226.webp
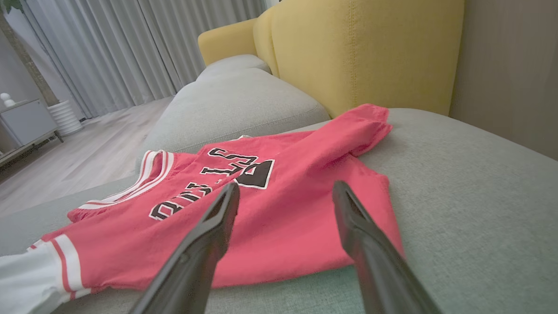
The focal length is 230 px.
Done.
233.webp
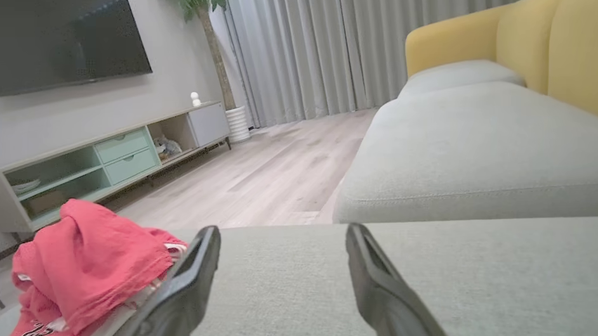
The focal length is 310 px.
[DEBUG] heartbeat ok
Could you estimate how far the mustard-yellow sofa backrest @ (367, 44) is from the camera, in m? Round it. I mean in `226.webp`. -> approximately 0.52 m
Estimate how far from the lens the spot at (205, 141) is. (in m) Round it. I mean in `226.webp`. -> approximately 0.60 m
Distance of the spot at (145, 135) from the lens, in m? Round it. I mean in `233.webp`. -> approximately 2.32 m
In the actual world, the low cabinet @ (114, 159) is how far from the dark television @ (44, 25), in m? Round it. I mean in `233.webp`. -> approximately 0.96 m
